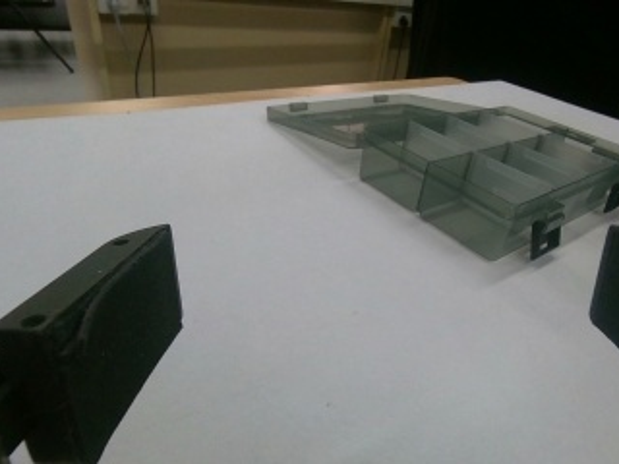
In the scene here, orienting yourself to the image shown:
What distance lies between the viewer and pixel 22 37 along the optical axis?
342.7 cm

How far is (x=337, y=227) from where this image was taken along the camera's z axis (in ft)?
0.88

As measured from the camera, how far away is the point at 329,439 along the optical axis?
0.15 meters

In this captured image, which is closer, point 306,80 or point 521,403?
point 521,403

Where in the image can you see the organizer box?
[472,178]

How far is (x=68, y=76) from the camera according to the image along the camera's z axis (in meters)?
2.71

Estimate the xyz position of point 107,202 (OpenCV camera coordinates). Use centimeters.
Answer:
(-12.4, -1.9, 26.8)

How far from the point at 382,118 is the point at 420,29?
132.3 centimetres

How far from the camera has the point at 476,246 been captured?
0.823 feet

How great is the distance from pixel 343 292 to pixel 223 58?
5.177 feet

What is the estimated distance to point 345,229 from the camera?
0.27 m

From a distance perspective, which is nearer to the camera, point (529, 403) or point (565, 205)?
point (529, 403)

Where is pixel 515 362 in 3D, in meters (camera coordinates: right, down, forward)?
(0.094, 0.060, 0.184)

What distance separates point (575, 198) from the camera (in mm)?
268

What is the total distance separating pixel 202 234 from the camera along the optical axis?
0.816 ft

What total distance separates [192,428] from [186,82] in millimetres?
1610

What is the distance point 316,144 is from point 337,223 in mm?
129

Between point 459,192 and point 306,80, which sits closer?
point 459,192
